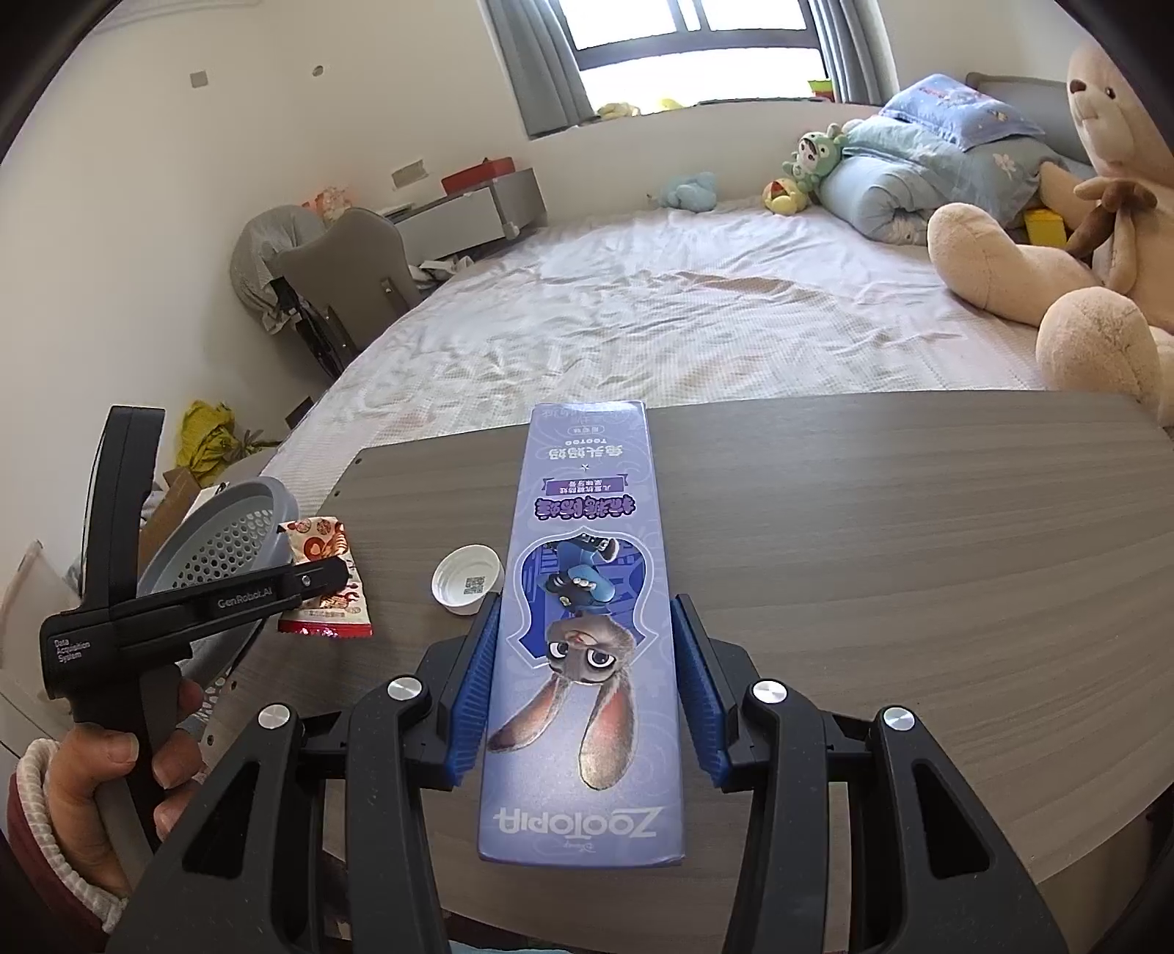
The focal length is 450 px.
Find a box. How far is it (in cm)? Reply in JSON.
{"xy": [580, 780], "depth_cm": 8.0}
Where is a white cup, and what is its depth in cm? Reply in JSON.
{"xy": [470, 571], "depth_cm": 24.1}
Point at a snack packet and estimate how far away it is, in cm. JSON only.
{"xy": [340, 614], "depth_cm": 19.6}
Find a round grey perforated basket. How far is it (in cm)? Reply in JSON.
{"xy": [234, 534], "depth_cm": 40.4}
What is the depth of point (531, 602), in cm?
11.2
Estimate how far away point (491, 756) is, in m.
0.085
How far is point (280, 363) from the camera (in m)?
1.451
